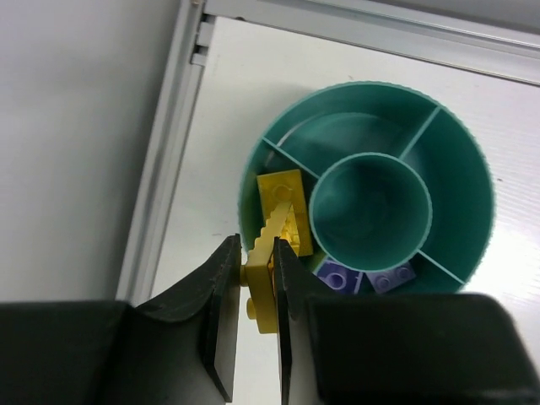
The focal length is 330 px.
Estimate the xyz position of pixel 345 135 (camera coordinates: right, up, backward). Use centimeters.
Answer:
(5.8, 5.4, -26.6)

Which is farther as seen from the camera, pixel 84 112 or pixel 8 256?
pixel 84 112

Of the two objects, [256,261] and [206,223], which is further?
[206,223]

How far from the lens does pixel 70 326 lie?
0.105 ft

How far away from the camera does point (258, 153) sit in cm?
20.7

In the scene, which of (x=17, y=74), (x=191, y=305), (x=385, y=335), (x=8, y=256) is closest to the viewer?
(x=385, y=335)

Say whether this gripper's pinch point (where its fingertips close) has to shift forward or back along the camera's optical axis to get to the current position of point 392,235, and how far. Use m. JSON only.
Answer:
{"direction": "forward", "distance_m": 0.061}

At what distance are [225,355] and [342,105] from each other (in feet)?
0.622

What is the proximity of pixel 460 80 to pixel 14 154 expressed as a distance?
35.3 centimetres

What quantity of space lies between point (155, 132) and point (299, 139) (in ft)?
0.529

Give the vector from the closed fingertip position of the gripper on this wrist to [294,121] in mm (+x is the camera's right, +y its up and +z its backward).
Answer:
(21, 73, -73)

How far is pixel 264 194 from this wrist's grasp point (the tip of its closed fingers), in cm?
9.0

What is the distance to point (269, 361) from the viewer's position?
0.985 ft

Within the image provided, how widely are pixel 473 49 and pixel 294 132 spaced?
18.0 cm

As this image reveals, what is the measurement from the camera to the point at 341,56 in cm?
28.1

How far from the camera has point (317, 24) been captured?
0.296 meters

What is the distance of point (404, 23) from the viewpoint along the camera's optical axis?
0.290 metres

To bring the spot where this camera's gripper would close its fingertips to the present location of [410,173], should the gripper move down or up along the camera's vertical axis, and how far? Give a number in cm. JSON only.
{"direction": "up", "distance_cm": 3.4}

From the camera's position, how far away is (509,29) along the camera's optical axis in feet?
0.939

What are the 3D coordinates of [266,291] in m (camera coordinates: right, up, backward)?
(-0.003, -0.033, -0.122)

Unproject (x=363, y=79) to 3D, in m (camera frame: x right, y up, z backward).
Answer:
(0.077, 0.105, -0.281)

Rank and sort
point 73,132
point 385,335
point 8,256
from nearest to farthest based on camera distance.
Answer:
point 385,335
point 8,256
point 73,132

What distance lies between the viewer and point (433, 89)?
0.276 meters

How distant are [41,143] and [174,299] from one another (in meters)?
0.253

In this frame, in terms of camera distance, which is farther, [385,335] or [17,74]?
[17,74]

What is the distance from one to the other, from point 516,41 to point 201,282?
0.337 meters

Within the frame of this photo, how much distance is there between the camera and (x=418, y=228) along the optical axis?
0.576ft
